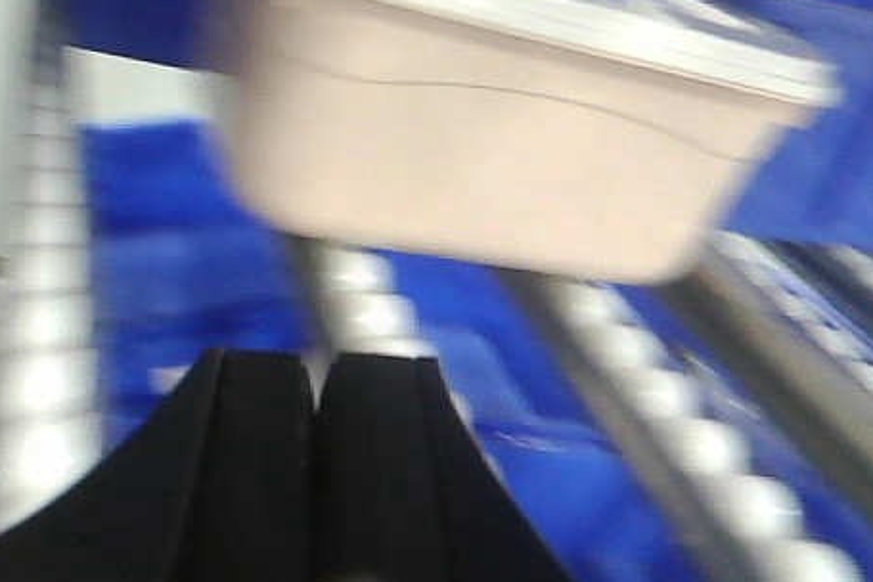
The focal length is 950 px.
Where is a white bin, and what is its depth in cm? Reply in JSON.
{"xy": [458, 89], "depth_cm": 42.0}
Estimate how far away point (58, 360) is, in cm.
38.6
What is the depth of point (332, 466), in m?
0.096
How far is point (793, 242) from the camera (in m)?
0.750
